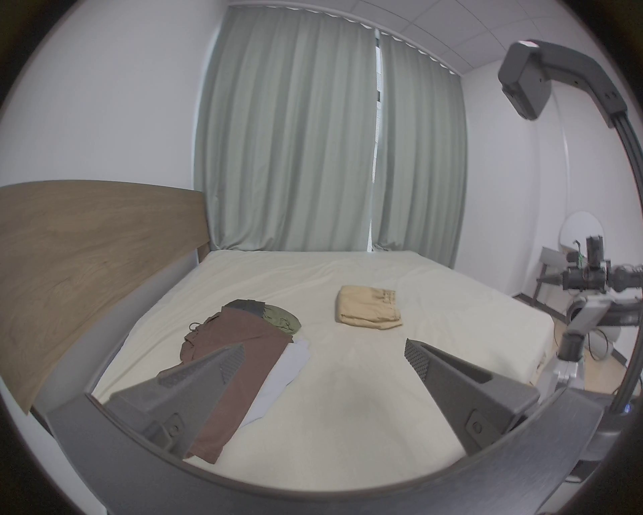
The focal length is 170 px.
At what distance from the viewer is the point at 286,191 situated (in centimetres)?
134.8

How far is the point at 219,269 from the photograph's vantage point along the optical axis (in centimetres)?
93.5

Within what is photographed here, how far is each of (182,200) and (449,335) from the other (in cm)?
147.4

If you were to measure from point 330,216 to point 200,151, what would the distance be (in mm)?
1176

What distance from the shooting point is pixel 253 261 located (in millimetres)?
1142

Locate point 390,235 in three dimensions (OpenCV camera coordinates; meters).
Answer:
(0.697, -0.220, 1.673)

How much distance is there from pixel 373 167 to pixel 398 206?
0.444 metres

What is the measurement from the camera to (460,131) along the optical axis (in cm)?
147.2

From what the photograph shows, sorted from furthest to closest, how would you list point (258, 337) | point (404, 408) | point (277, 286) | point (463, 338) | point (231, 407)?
point (277, 286) → point (463, 338) → point (258, 337) → point (404, 408) → point (231, 407)

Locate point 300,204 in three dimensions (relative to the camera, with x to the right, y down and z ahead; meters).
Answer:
(-0.175, -0.441, 1.389)

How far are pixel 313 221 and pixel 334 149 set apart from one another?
2.072 ft

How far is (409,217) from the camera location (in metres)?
1.718

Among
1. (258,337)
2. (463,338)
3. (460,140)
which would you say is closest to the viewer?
(258,337)

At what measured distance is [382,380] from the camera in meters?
0.364

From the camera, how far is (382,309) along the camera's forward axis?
60.2cm

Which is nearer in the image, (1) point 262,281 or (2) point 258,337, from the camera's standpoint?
(2) point 258,337

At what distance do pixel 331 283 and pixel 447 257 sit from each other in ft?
6.087

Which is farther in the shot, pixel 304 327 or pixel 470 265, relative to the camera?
pixel 470 265

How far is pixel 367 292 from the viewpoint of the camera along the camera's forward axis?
0.731 meters

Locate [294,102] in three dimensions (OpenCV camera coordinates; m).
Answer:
(-0.213, -1.241, 1.093)

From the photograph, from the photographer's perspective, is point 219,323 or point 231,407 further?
point 219,323

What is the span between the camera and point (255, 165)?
1.190 metres

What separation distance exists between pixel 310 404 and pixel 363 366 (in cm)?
17.4
